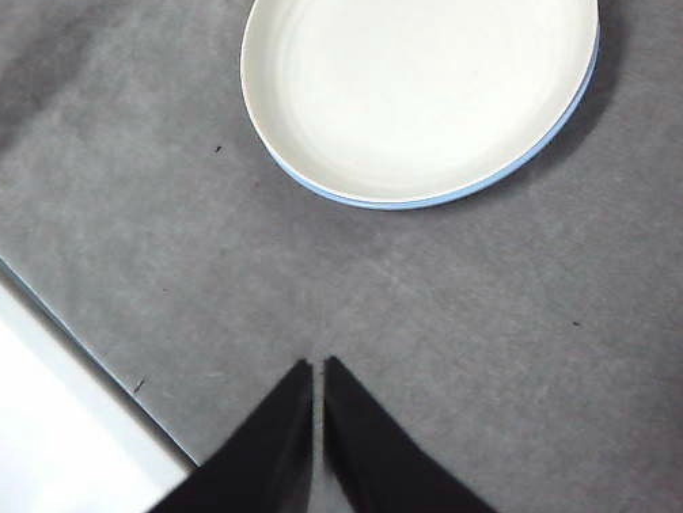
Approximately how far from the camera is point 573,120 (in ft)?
1.100

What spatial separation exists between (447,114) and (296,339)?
0.154m

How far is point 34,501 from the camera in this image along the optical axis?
0.357m

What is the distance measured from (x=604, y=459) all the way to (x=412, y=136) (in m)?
0.190

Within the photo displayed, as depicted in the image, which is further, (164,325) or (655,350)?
(164,325)

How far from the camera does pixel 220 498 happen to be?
0.246 ft

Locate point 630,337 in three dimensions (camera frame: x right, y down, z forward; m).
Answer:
(0.134, 0.037, 0.293)

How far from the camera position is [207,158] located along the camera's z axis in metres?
0.402

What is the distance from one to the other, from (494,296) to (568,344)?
0.041 m

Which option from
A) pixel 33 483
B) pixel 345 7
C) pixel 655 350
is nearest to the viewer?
pixel 655 350

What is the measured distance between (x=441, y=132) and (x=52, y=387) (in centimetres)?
28.2

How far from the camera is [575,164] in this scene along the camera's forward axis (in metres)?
0.327

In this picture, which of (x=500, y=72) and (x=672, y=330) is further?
(x=500, y=72)

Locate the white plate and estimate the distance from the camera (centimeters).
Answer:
(418,49), 37.1 centimeters

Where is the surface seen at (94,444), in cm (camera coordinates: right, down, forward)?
(-14.4, 10.9, 35.6)

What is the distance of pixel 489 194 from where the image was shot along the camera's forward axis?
1.103 feet

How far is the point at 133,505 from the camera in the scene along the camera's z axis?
1.108 feet

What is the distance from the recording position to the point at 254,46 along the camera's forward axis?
382mm
